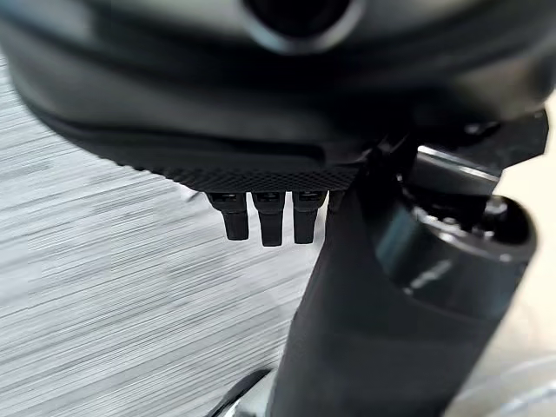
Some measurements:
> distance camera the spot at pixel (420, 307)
0.060 m.
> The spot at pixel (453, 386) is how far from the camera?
0.072 m.
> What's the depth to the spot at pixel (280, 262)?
0.676 m.
